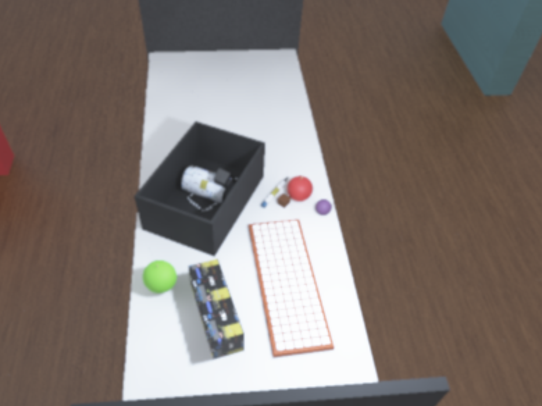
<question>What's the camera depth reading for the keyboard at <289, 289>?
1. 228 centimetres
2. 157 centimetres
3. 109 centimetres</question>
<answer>3</answer>
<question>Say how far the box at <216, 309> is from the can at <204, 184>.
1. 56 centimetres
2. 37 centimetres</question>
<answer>2</answer>
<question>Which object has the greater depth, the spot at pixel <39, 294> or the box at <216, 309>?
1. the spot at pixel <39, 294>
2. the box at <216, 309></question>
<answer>1</answer>
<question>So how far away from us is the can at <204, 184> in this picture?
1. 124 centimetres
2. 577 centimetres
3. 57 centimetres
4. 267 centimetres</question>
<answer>1</answer>
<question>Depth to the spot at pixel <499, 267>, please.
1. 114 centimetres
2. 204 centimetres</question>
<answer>2</answer>
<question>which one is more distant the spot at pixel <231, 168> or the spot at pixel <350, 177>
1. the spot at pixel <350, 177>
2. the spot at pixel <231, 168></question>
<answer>1</answer>
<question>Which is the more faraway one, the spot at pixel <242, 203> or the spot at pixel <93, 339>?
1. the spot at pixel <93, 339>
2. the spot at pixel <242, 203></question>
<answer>1</answer>
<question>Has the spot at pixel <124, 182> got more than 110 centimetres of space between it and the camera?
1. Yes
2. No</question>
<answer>1</answer>
